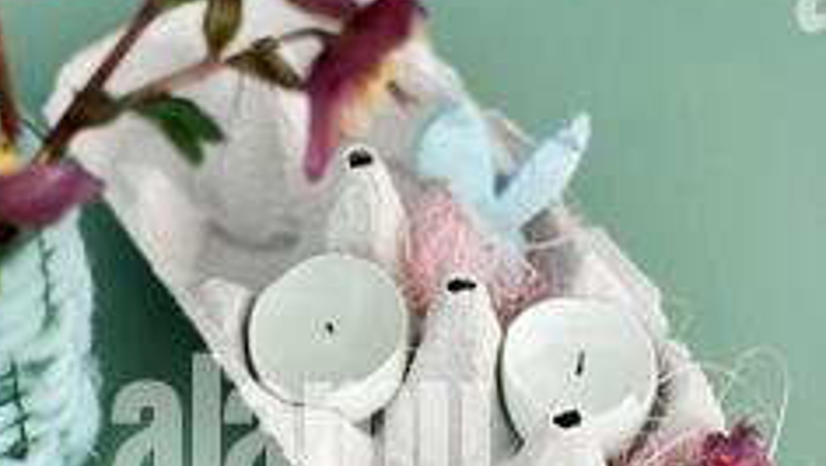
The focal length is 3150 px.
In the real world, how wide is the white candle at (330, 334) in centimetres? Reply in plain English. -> The physical width of the white candle at (330, 334) comes out to 4.8 cm.
